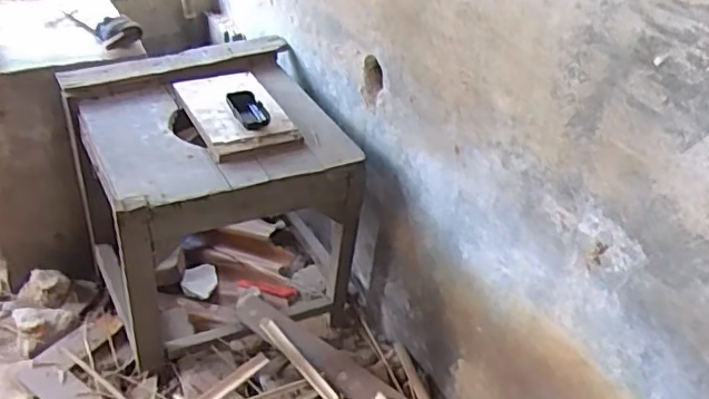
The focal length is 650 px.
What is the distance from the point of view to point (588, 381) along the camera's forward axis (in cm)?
87.6

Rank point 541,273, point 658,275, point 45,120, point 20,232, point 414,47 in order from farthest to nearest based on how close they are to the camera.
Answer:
1. point 20,232
2. point 45,120
3. point 414,47
4. point 541,273
5. point 658,275

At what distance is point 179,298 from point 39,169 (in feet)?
1.23

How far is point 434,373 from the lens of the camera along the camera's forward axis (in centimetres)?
120.6

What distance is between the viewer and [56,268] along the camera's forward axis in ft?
4.45

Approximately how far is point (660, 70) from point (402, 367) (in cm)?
79.8

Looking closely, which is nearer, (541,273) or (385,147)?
(541,273)

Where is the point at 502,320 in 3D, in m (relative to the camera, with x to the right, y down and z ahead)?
(0.231, 0.188, 1.011)

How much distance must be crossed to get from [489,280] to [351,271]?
0.42 meters

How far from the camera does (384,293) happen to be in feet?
4.34

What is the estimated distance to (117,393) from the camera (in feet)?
3.80

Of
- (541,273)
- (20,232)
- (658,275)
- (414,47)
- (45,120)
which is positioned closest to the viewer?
(658,275)

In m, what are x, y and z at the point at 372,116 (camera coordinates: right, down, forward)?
(0.032, -0.147, 1.148)

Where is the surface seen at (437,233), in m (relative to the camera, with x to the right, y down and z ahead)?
(0.141, 0.057, 1.094)

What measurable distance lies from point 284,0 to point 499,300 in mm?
760

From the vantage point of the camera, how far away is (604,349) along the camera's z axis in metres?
0.84

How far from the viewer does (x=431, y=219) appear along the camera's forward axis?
1095 mm

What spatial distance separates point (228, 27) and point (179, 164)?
0.60m

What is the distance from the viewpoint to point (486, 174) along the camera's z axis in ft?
3.09

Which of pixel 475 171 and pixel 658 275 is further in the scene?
pixel 475 171

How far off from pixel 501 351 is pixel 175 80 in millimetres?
758

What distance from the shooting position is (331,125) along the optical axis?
1.20 m

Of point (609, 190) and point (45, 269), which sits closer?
point (609, 190)
